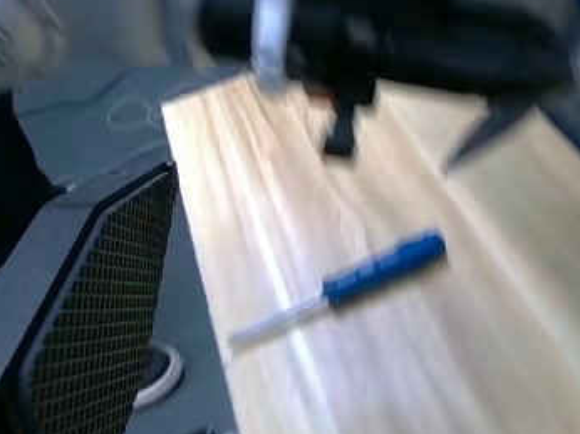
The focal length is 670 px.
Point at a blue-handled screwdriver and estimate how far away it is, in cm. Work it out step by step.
Position in the image: (424, 250)
Edges: (230, 341), (443, 241)
Span in the image = √((443 − 230)² + (341 − 241)²) = 235 px
Actual span ≈ 15.0 cm
Distance from the camera = focal length × actual span ÷ span in the image = 670 × 15.0 ÷ 235 = 42.8 cm
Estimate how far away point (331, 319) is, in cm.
41.4
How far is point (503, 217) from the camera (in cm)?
45.9
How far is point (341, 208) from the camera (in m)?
0.486
